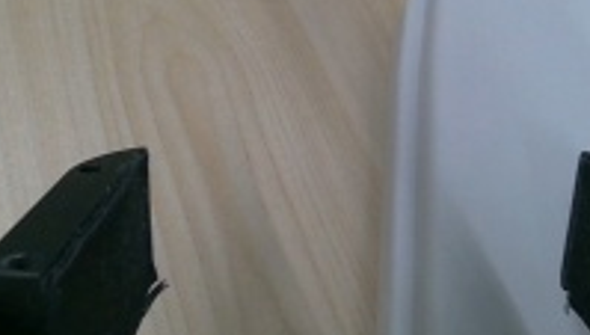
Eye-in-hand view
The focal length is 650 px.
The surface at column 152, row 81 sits 6.7 inches from the camera.
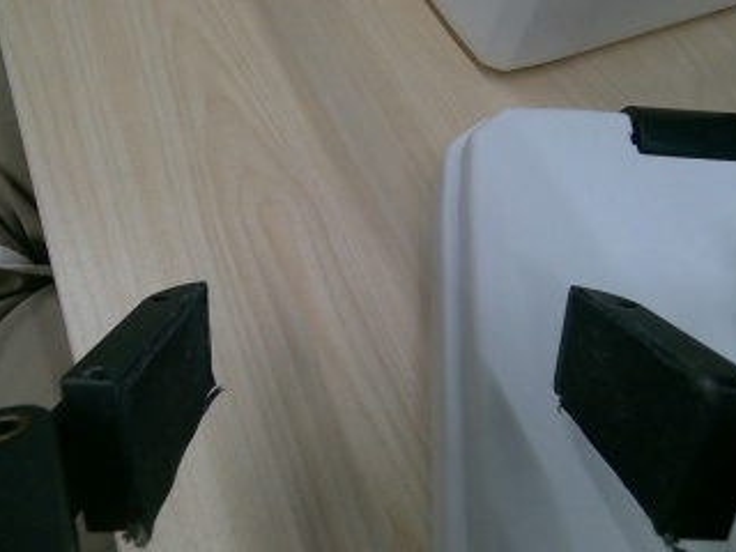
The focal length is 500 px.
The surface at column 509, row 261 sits 5.5 inches from the camera.
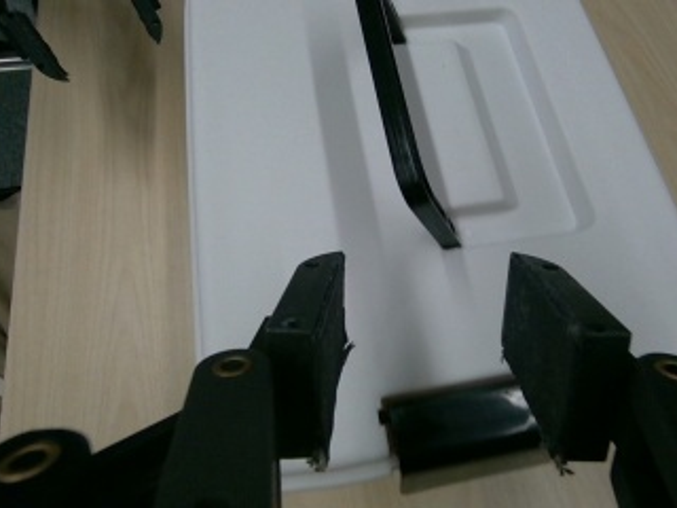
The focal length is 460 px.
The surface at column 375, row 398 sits 5.5 inches from the camera.
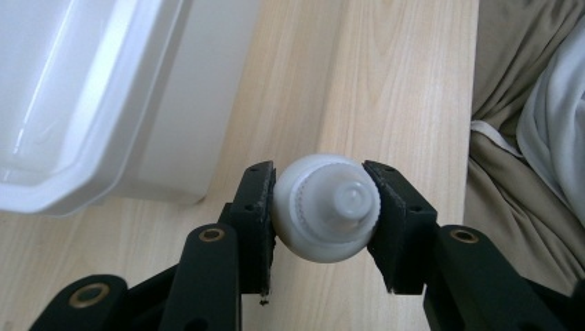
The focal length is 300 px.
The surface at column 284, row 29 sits 9.2 inches from the camera.
